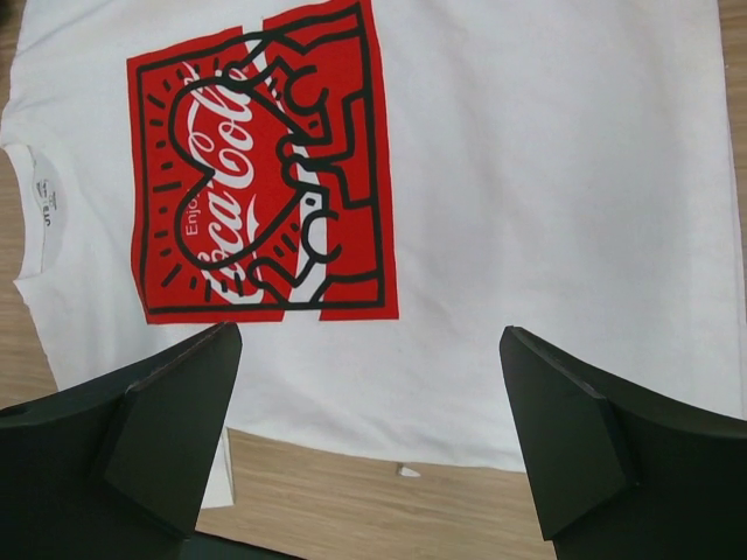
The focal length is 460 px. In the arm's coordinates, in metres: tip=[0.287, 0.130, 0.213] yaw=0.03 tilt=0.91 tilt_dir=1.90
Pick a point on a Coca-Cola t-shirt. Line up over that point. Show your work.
Coca-Cola t-shirt: pixel (377, 183)
Going straight down, the gripper lands at: (468, 299)
Offset right in the image ≈ -0.069 m
Offset up in the image ≈ 0.088 m
Image right, in the arm's axes = (cos(yaw), sin(yaw)) = (cos(0.03), sin(0.03)) = (1.000, 0.030)
Image up, in the arm's axes = (-sin(yaw), cos(yaw)) = (-0.030, 1.000)
Move = offset right · image right + offset up · image up = -0.069 · (1.000, 0.030) + 0.088 · (-0.030, 1.000) = (-0.072, 0.086) m
Target = tip + move = (0.287, 0.130) + (-0.072, 0.086) = (0.215, 0.216) m
Length of the move = √((-0.072)² + 0.086²) = 0.112 m
Lined up before moving (within 0.02 m)? 0.112 ≥ 0.02, so no
